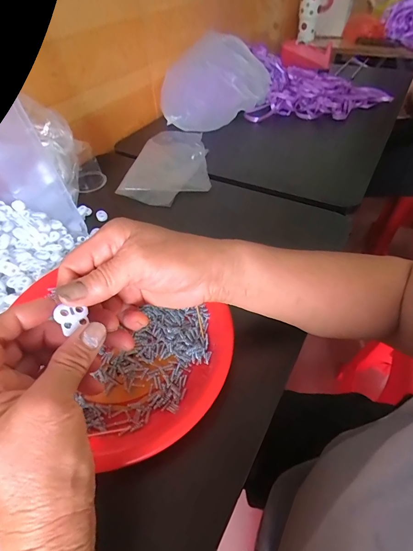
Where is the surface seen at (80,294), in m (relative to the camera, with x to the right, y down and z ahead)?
(-0.087, 0.013, 0.218)

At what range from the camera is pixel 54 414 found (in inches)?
6.58

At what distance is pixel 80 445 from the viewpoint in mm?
175

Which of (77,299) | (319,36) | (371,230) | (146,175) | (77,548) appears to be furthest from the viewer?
(371,230)

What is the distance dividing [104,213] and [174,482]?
14.31 inches

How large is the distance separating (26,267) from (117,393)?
0.687 ft

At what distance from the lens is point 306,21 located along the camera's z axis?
1.19 m

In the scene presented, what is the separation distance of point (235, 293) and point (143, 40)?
25.78 inches

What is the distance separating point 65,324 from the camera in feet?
0.70

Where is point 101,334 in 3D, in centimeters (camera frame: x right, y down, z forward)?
(-7.1, 4.0, 21.3)

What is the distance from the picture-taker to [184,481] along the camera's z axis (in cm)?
28.5

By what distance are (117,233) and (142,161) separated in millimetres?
391

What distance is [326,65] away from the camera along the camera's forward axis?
93.5 centimetres

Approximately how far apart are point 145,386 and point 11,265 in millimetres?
235

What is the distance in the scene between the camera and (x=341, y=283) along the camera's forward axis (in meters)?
0.29

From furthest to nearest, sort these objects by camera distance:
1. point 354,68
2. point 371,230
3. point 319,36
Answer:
point 371,230 > point 319,36 > point 354,68

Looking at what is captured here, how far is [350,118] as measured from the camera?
0.71 meters

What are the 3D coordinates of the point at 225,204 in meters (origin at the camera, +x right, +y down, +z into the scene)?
(0.035, -0.130, 0.574)

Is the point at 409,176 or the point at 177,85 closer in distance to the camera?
the point at 177,85

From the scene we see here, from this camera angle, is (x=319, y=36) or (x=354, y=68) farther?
(x=319, y=36)

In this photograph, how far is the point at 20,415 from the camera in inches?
6.40

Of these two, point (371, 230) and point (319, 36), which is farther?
point (371, 230)

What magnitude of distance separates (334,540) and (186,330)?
0.20m
